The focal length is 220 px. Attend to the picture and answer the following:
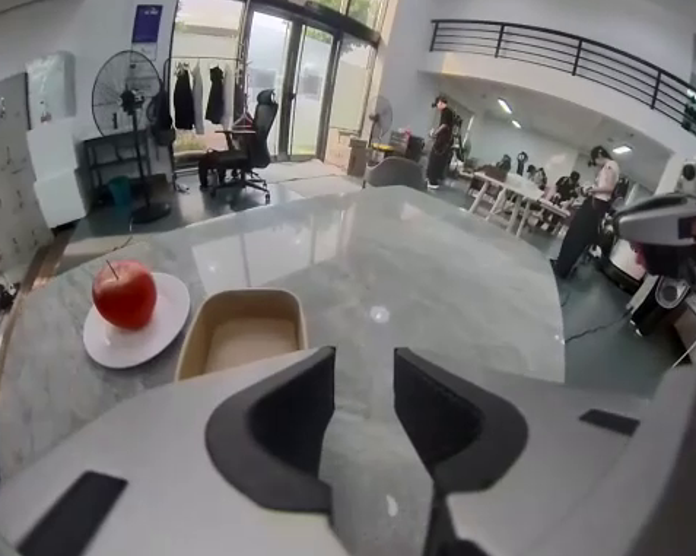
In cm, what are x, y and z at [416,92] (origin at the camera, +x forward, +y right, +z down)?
(383.4, 154.5, -423.4)

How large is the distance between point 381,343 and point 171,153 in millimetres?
3324

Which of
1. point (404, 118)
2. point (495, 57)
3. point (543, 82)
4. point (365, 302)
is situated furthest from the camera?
point (404, 118)

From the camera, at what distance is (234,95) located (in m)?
2.153

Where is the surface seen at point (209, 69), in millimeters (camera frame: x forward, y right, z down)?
(1717, -1760, -2428)

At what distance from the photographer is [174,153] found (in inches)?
92.92

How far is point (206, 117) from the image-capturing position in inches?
82.17

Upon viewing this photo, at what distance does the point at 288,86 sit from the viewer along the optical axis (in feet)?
8.731

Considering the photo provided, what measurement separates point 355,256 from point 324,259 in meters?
0.061

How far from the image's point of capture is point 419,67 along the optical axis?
340.0cm

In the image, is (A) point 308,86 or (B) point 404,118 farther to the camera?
(B) point 404,118

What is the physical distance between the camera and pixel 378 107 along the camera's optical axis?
3379 mm

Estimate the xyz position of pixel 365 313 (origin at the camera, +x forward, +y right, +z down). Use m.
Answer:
(0.324, 0.025, 0.052)

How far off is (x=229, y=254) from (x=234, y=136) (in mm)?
2503

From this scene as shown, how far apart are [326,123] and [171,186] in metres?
2.801

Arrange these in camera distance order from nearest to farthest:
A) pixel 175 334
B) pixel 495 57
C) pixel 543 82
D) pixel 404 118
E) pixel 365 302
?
pixel 175 334
pixel 365 302
pixel 543 82
pixel 495 57
pixel 404 118

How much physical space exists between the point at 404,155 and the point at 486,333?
180.64 inches

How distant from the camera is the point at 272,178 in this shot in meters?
2.839

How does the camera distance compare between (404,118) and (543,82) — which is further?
(404,118)

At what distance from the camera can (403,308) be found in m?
0.341

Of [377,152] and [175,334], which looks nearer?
[175,334]

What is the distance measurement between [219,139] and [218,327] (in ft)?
11.980

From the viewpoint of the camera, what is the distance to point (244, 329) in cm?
25.6
